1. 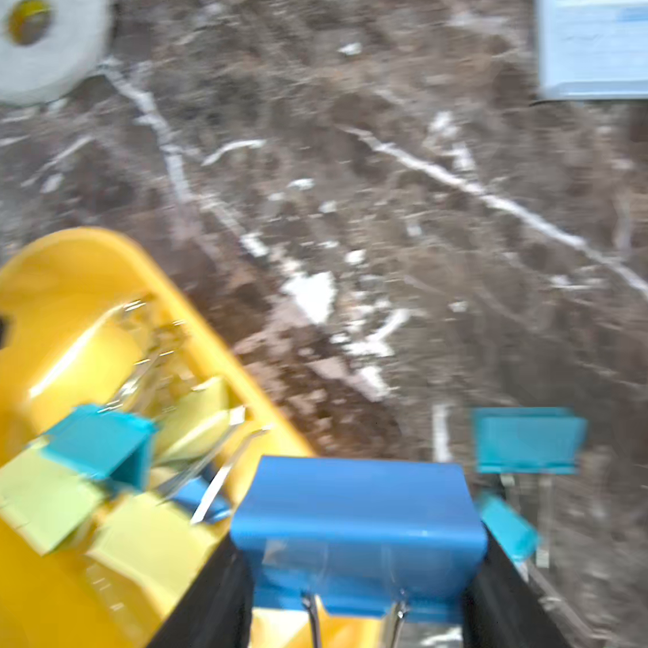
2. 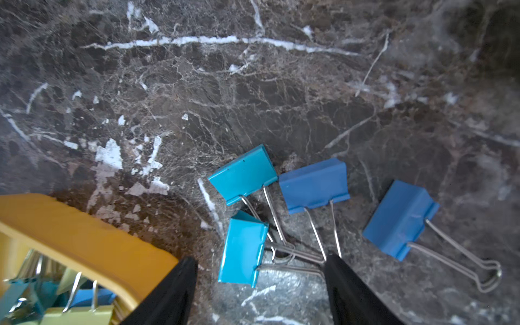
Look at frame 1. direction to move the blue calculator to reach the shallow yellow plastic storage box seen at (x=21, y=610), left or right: left
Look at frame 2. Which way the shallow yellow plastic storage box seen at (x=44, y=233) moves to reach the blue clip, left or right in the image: right.
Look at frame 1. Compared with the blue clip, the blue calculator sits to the right in the photo.
